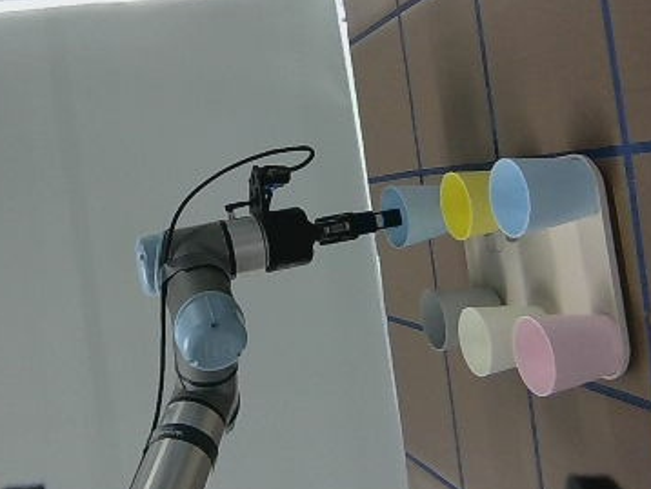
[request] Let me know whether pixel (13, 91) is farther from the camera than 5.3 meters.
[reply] no
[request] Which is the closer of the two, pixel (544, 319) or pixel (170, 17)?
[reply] pixel (544, 319)
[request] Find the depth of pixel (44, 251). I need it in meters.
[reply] 2.22
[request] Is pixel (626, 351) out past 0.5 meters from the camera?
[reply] yes
